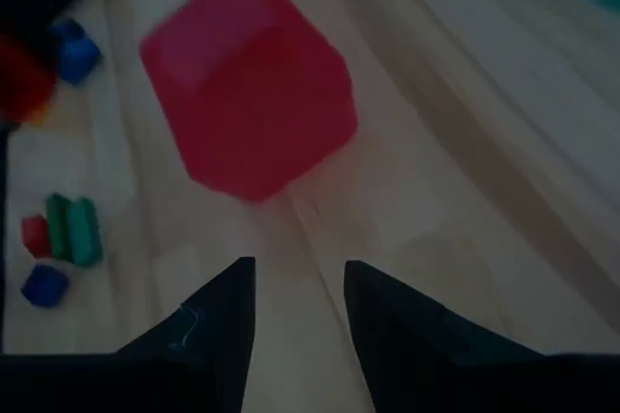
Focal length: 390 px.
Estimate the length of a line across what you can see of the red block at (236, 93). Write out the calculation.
Physical span ≈ 12.4 cm
Edges: (174, 137), (319, 35)
Span in pixels = sqrt((319 - 174)^2 + (137 - 35)^2) = 177 px
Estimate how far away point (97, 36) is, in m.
0.53
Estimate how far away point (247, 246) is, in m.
0.30
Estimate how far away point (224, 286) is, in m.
0.09
